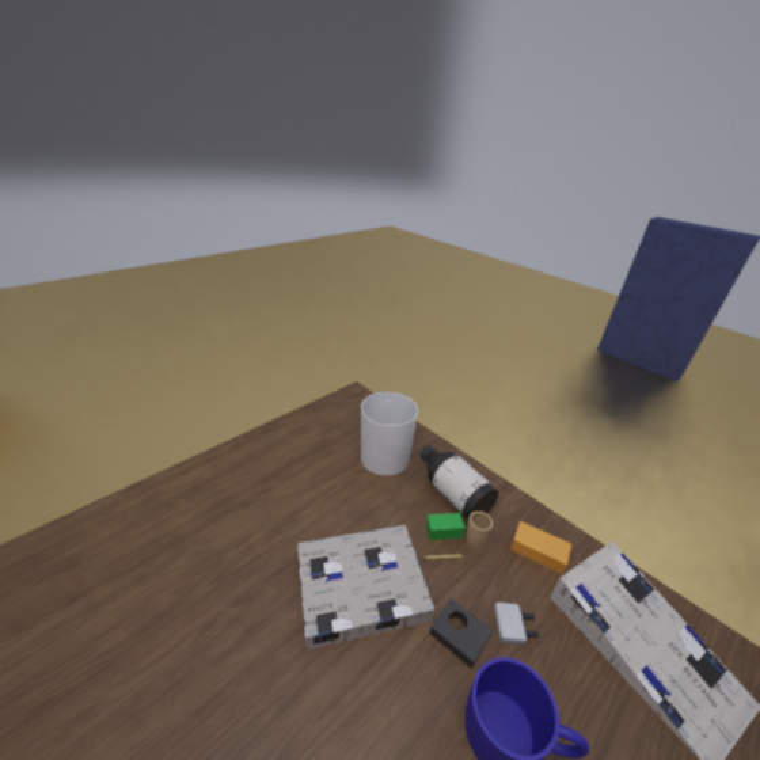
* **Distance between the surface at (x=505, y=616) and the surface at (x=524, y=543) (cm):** 11.8
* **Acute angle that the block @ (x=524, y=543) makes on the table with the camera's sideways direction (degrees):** 30
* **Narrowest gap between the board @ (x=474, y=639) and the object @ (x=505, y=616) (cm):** 1.1
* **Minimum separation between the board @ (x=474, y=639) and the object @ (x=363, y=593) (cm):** 0.6
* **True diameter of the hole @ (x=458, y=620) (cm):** 2.4
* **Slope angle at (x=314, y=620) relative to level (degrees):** 0
